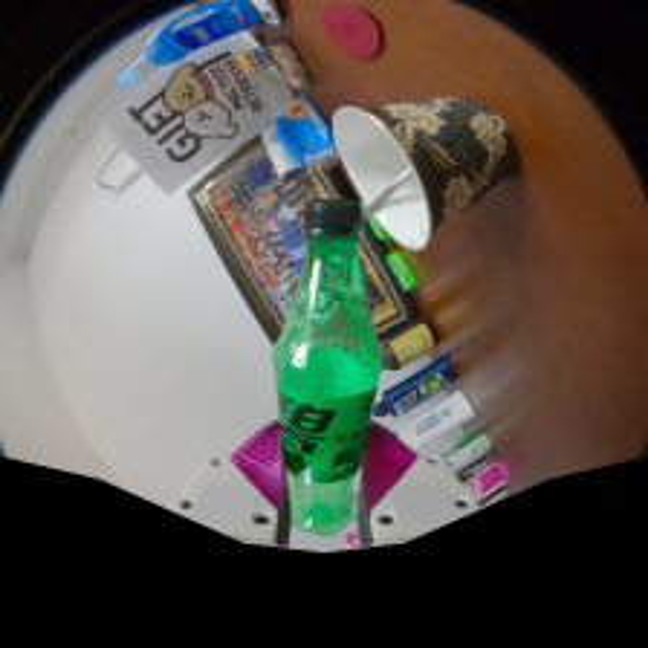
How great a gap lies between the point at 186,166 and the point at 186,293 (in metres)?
0.384

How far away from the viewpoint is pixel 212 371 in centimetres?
72.2

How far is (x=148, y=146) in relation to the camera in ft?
1.023

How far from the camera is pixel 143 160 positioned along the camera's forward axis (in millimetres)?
333

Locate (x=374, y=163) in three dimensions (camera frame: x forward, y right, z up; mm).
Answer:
(149, 35, 111)

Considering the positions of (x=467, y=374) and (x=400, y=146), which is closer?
(x=400, y=146)

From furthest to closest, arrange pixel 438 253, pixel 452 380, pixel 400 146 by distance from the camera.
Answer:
pixel 452 380 → pixel 438 253 → pixel 400 146

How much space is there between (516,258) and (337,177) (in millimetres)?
474

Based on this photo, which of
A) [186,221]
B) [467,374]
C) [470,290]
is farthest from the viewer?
[186,221]

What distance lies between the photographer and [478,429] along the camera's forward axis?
505 mm

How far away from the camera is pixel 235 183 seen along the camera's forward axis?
0.559 metres

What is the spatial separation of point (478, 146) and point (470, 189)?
27 mm

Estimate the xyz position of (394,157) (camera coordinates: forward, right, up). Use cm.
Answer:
(14.1, 4.8, 11.3)

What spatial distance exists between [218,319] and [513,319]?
69.6 centimetres

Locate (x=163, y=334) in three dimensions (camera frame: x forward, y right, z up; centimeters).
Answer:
(70.2, -52.3, -3.6)

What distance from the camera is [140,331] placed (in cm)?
70.2

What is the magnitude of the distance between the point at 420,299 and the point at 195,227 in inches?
25.20

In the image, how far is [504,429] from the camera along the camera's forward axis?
1.080 ft

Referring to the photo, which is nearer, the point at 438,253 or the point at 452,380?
the point at 438,253

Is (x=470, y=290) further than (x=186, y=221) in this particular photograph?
No

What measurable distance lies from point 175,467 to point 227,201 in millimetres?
1065

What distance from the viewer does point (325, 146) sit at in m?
0.353

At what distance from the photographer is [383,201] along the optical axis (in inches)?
6.26
